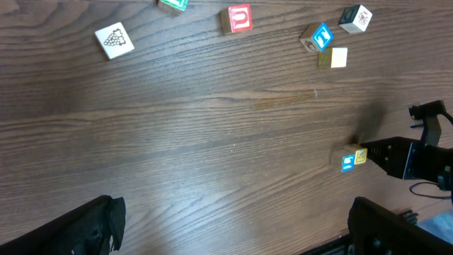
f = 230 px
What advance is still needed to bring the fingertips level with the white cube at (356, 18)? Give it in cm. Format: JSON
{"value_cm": 32.1}
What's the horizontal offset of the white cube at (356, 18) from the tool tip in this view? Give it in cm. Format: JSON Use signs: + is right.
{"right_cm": 20.0}
